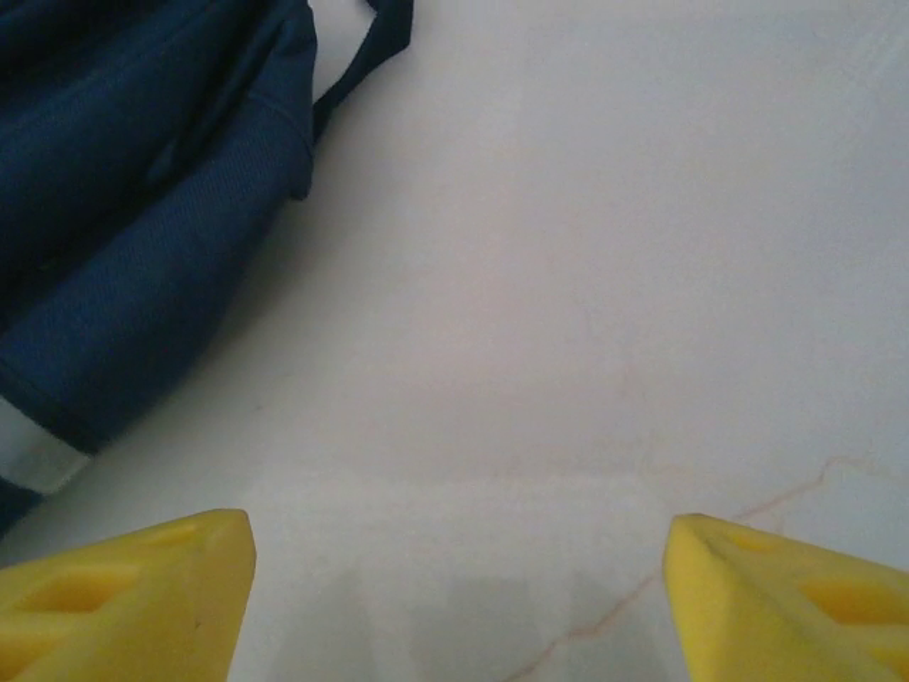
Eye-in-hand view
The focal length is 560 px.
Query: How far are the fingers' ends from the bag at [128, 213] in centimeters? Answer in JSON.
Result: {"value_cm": 10.3}
